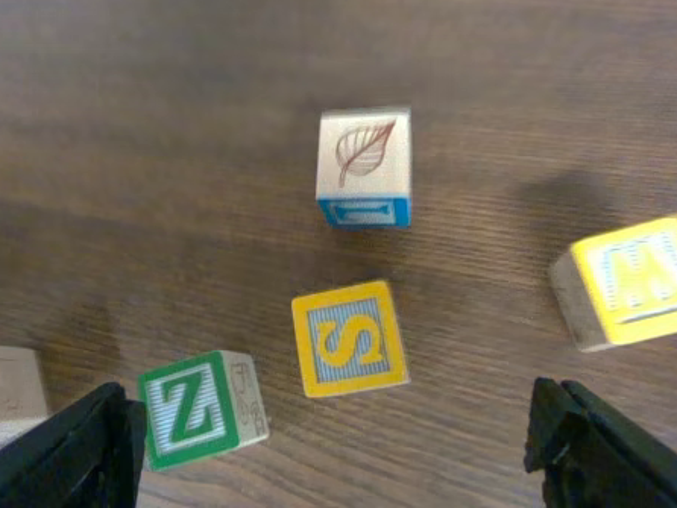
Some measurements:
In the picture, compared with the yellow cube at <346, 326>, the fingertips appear lower.
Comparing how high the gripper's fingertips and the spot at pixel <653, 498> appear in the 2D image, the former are higher.
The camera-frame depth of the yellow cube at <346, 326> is 14.8 cm.
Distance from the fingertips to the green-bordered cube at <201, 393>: 6.8 cm.
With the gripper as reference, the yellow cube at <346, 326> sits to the right.
